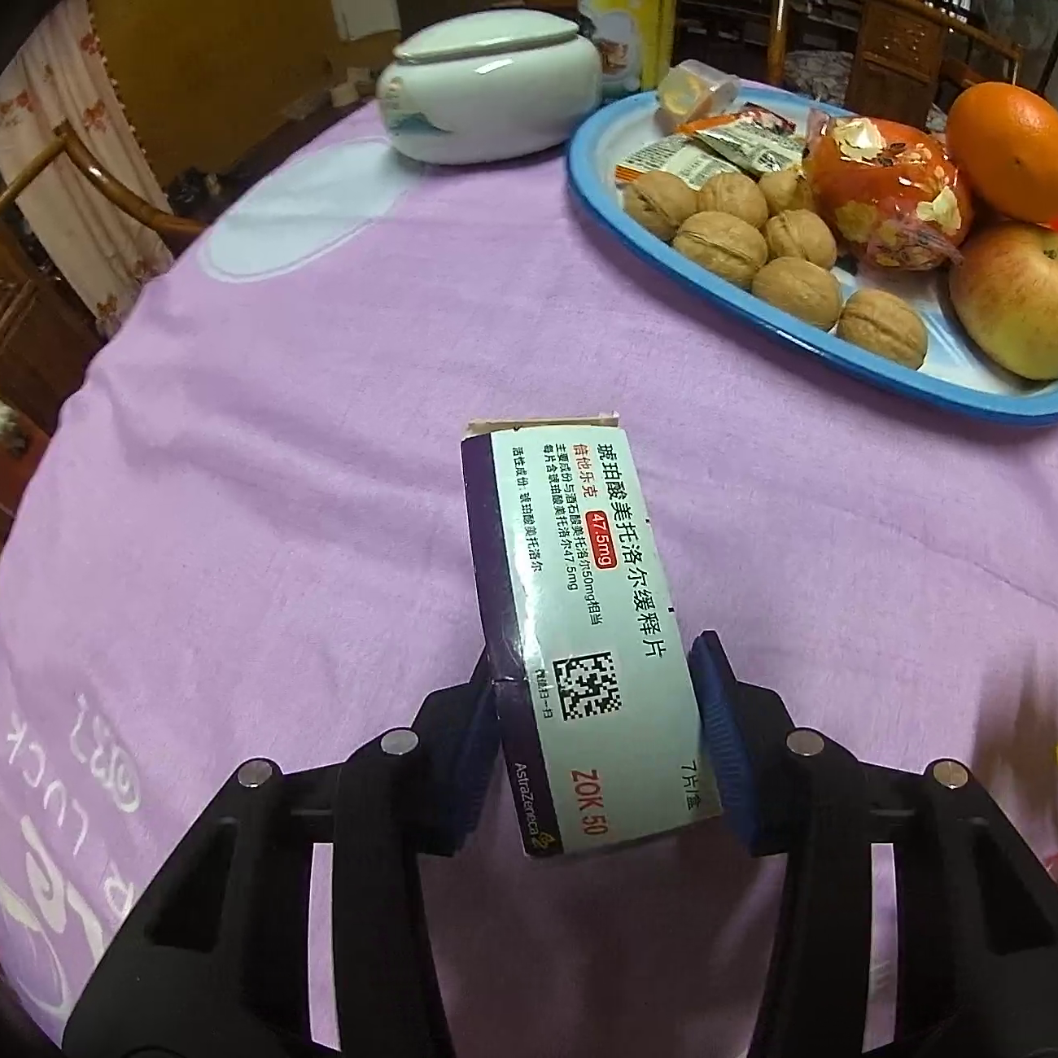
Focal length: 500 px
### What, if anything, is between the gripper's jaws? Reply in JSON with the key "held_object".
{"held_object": "medicine box"}

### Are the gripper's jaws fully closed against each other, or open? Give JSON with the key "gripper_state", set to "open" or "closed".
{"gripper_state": "open"}

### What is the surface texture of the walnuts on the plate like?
Wrinkled and grooved

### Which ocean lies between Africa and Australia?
The Indian Ocean lies between Africa and Australia.

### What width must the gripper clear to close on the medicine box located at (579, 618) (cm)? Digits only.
4.1

